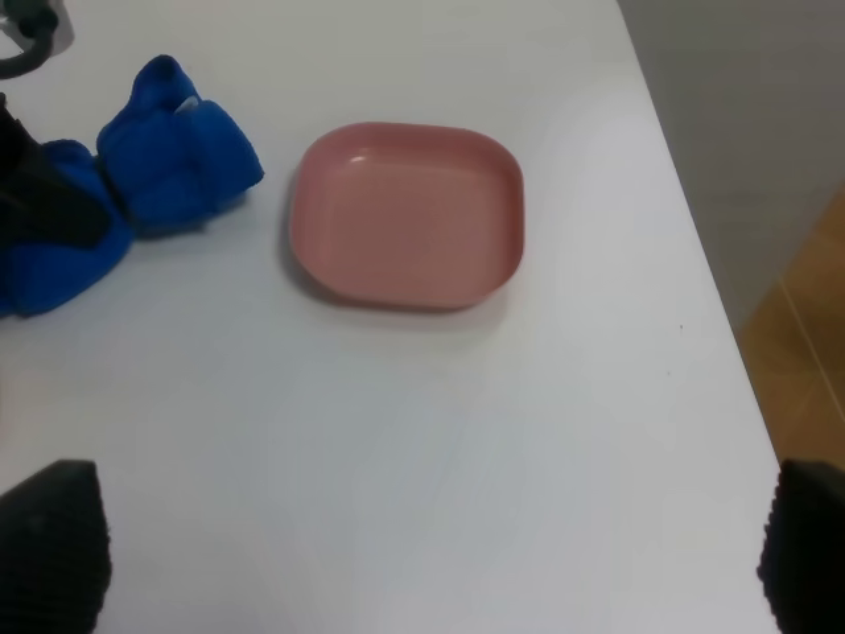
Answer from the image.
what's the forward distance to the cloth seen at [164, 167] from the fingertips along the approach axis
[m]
~0.352 meters
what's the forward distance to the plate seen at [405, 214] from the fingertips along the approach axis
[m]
~0.404 meters
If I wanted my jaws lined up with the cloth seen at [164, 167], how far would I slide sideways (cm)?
left by 13.7 centimeters
